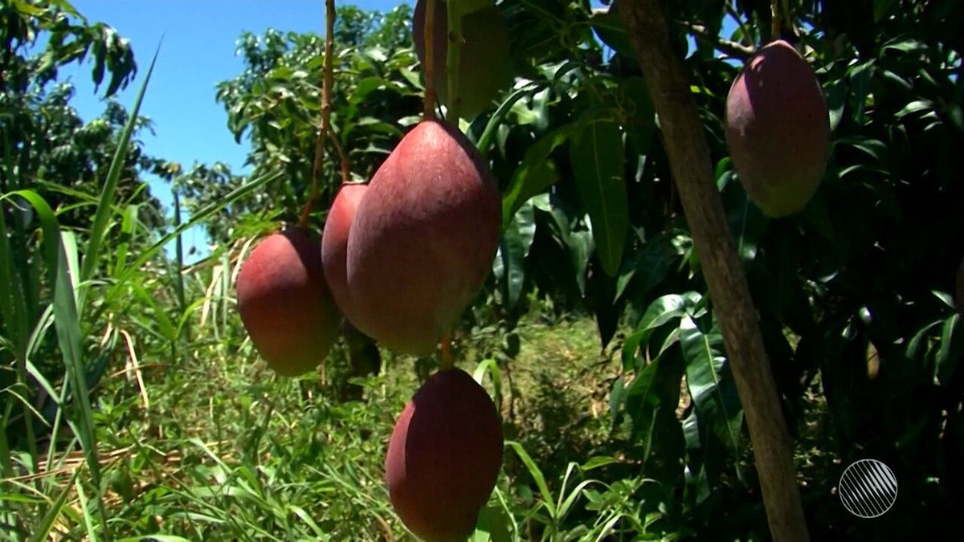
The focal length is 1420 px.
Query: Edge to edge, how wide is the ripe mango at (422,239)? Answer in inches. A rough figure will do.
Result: 3 in.
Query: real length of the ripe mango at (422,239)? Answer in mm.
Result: 123 mm.
